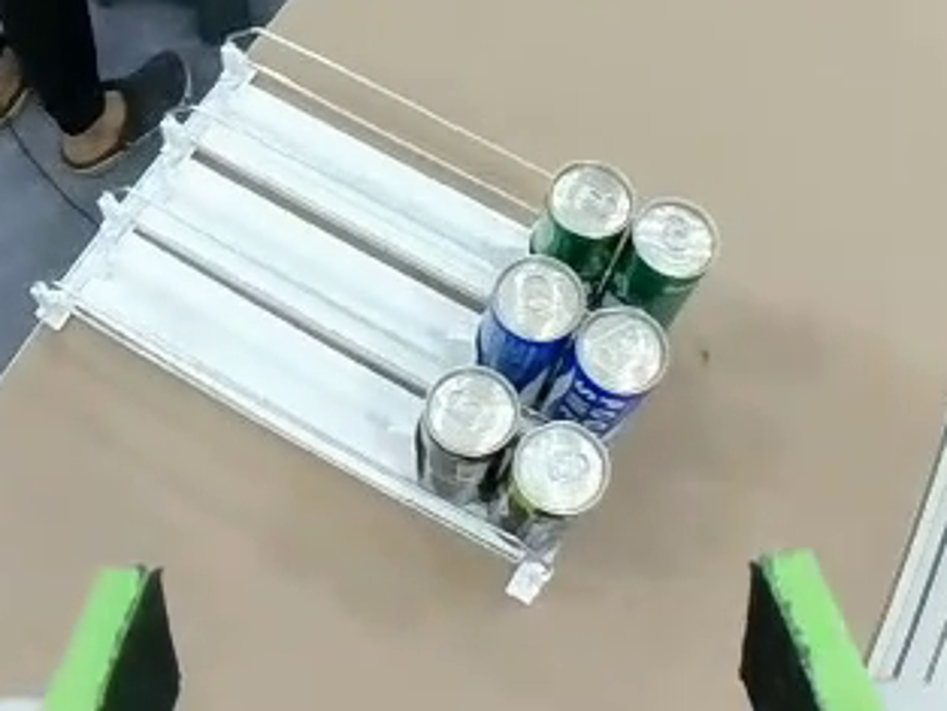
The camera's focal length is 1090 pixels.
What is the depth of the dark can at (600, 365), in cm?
59.9
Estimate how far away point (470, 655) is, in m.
0.642
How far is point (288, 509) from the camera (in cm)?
67.1
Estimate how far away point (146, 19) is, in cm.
192.0
